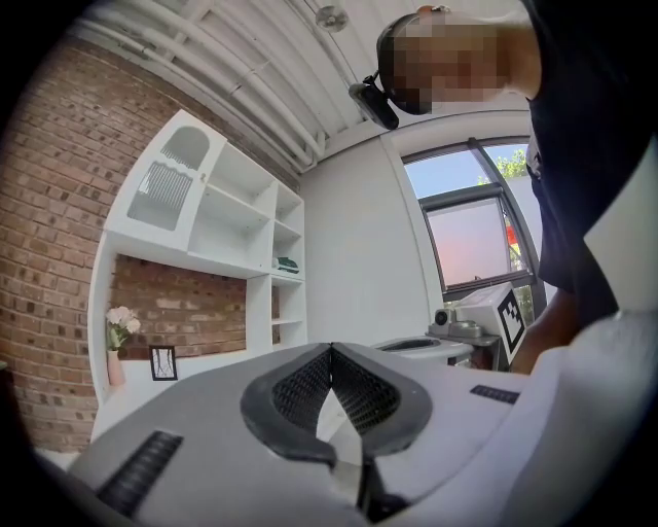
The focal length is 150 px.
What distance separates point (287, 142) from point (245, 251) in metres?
1.14

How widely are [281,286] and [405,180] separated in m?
1.36

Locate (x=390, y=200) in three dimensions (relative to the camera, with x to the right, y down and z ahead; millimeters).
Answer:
(502, -528, 1207)

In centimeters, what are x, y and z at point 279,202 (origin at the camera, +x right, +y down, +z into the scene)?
(-42.1, -49.8, 119.3)

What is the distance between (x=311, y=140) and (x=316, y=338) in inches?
71.09

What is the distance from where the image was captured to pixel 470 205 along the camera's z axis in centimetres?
111.0

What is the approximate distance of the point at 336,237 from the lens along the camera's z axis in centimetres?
135.1

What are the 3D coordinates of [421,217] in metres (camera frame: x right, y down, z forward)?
(0.686, -0.342, 1.054)

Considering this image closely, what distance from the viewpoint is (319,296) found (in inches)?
50.35

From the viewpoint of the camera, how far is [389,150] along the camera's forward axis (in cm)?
131.5

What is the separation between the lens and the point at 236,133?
3.495ft

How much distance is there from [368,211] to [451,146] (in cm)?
138.1

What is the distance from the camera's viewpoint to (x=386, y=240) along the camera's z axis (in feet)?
3.75

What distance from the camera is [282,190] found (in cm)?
108.8

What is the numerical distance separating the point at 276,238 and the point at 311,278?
1.519ft

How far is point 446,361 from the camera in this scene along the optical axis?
9.9cm

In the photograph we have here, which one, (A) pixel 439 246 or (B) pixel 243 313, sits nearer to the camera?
(B) pixel 243 313

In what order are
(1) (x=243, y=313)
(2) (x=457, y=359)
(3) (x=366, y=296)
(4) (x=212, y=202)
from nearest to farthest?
(2) (x=457, y=359)
(4) (x=212, y=202)
(1) (x=243, y=313)
(3) (x=366, y=296)

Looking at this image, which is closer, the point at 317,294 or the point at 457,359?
the point at 457,359

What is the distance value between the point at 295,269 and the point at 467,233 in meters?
1.50

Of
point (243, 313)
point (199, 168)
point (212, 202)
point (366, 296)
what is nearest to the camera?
point (199, 168)

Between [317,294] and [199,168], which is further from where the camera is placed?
[317,294]

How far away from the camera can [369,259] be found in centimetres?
116.5
